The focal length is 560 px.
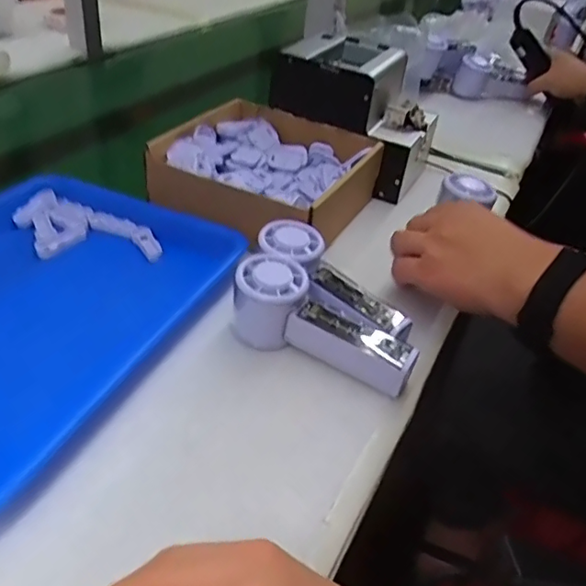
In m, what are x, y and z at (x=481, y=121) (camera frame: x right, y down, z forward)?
(0.346, -0.314, 1.033)

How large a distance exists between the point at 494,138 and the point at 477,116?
0.051m

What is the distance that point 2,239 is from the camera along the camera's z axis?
0.537m

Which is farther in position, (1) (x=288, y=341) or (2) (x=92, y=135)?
(2) (x=92, y=135)

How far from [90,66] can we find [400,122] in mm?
645

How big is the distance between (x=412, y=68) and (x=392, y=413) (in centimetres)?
56.5

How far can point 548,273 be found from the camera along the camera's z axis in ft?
1.368

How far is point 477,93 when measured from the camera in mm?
1089

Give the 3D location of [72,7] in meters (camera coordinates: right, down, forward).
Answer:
(-0.380, -0.490, 0.970)

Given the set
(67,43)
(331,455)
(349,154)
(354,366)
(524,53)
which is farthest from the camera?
(524,53)

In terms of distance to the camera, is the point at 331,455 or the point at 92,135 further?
the point at 92,135

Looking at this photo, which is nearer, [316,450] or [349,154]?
[316,450]

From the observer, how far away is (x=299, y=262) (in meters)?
0.465

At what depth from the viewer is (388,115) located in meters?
0.694

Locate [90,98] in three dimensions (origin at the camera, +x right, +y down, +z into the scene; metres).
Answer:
(-0.381, -0.365, 1.061)

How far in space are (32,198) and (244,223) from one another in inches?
8.84

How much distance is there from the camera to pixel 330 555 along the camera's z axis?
1.093 feet

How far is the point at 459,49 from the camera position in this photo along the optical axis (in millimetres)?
1087

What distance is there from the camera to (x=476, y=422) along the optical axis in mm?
570

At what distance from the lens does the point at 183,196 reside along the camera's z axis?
0.572m

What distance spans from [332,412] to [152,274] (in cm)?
21.9

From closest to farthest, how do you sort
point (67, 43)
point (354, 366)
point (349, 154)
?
point (354, 366) < point (349, 154) < point (67, 43)

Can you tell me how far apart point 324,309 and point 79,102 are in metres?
0.831
